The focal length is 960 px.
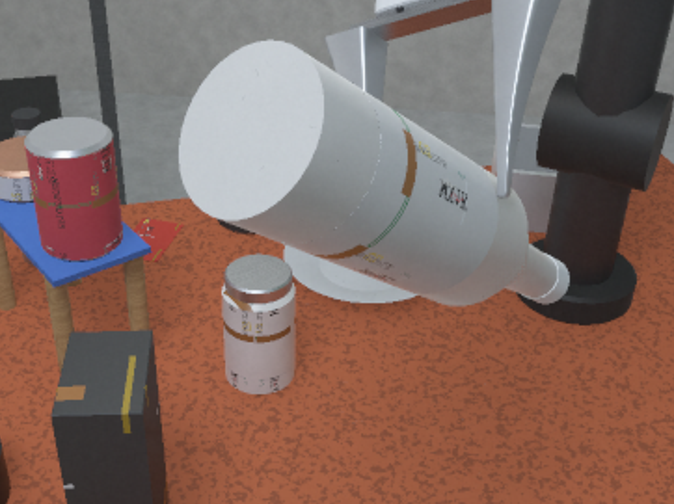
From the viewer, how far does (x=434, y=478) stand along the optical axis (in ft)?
2.722

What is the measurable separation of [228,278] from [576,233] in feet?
1.207

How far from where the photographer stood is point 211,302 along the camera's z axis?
1.032m

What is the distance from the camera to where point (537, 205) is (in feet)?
3.781

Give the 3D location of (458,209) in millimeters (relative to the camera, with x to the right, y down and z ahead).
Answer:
(56, -20, 450)

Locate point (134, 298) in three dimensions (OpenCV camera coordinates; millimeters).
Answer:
(-191, 44, 896)

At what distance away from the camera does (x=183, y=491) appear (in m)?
0.805

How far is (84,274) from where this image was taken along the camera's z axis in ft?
2.725

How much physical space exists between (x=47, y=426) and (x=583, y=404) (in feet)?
1.640

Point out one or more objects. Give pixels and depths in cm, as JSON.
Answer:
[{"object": "can", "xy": [75, 188], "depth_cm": 79.4}, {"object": "card", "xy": [157, 237], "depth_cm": 113.5}]

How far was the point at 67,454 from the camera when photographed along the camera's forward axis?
2.097ft

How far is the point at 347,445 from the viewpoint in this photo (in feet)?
2.818

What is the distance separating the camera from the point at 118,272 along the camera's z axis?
1.073 m
